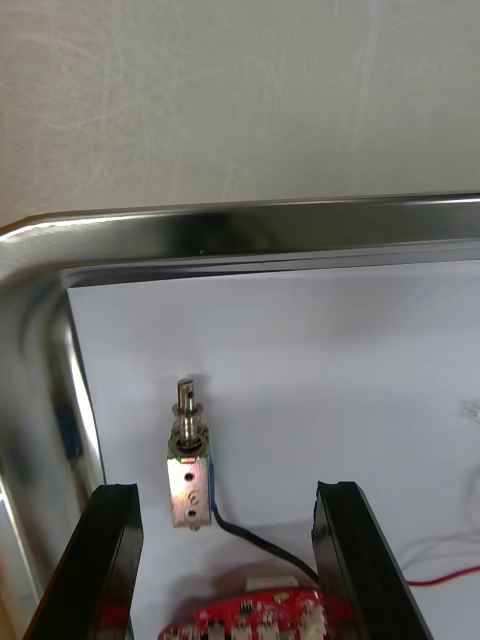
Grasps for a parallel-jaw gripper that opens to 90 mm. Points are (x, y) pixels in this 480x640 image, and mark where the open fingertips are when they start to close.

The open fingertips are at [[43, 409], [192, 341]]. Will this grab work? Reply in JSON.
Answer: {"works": false, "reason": "misses"}

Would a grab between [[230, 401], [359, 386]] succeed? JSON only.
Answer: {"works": false, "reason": "misses"}

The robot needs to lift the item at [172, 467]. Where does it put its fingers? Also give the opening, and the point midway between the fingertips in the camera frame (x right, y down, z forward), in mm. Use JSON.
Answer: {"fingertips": [[136, 454], [239, 445]], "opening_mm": 35, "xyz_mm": [-14, 48, 134]}

